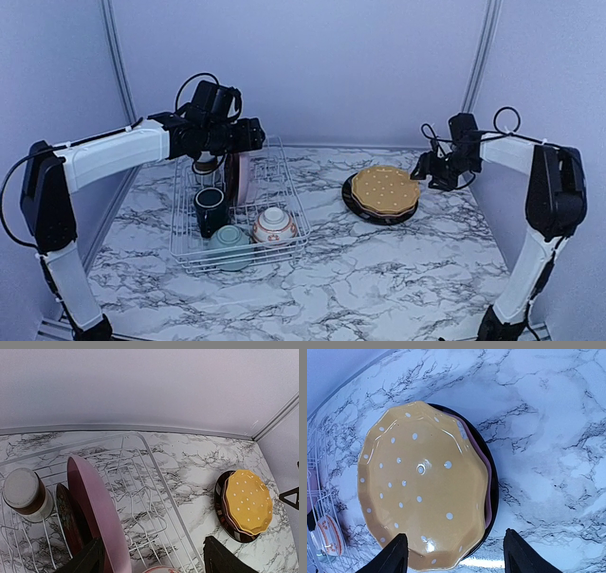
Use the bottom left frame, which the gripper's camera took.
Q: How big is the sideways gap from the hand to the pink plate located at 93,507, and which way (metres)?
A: That's 0.047 metres to the left.
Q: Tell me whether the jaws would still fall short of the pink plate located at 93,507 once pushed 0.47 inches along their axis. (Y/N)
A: Y
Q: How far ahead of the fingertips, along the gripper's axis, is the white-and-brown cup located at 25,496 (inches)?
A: Something like 2.9 inches.
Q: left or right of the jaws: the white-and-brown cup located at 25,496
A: Left!
